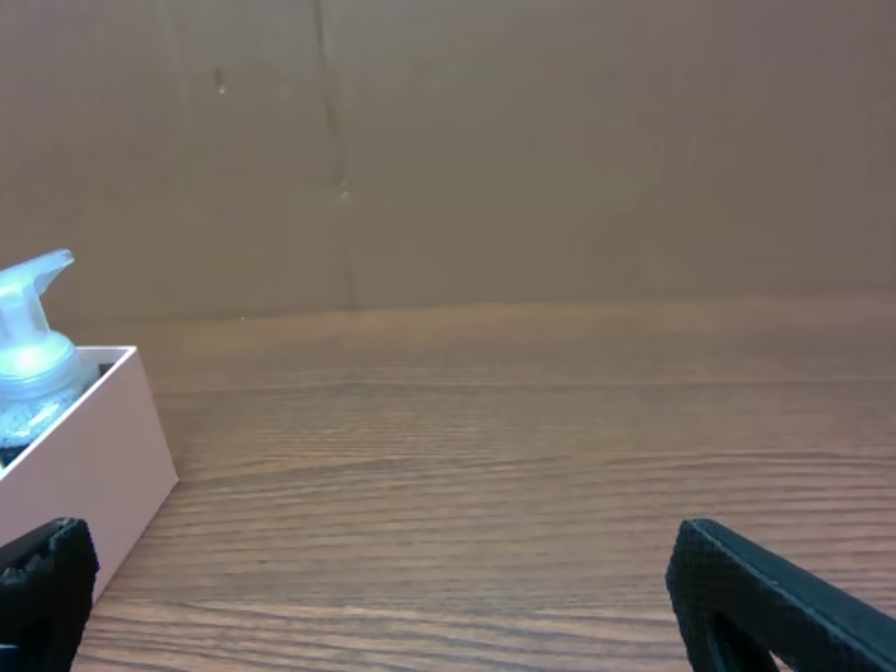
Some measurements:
Prompt: Does aligning the hand with the spray bottle involve moving right?
(A) No
(B) Yes
Response: (A) No

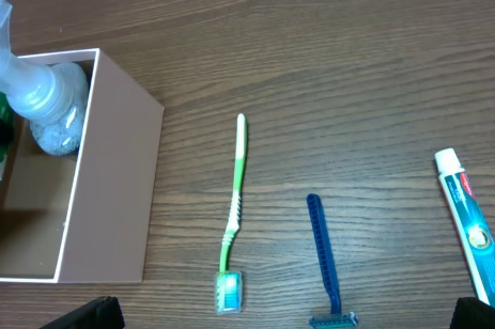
Prompt: Does aligning the hand with the spray bottle near x=45, y=90 involve moving right?
(A) Yes
(B) No
Response: (B) No

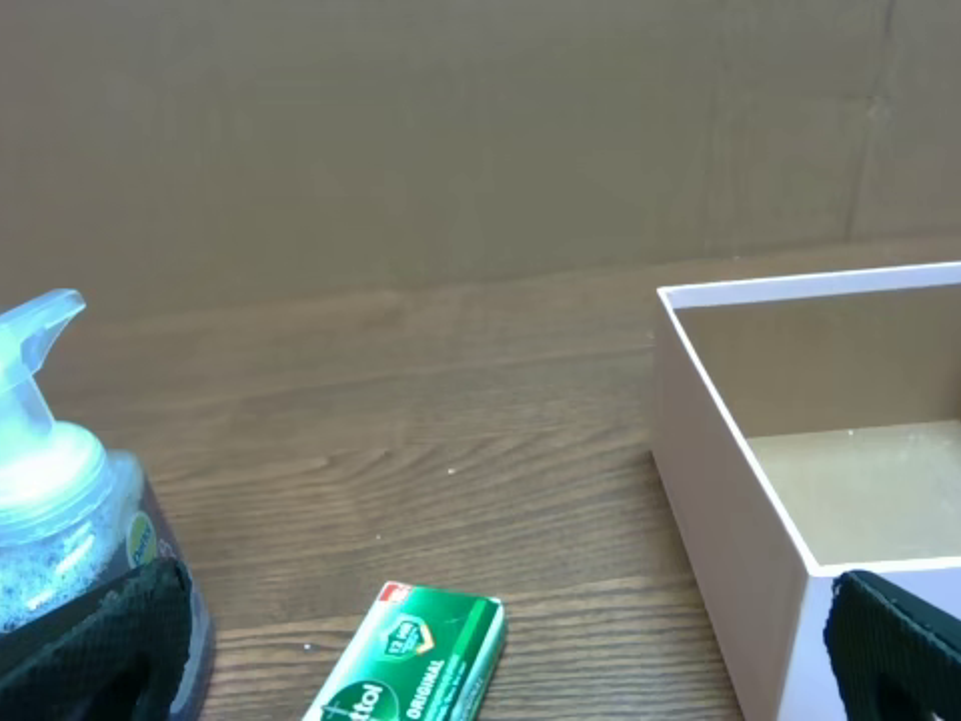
Prompt: Does aligning the hand with the spray bottle involve moving right?
(A) Yes
(B) No
Response: (B) No

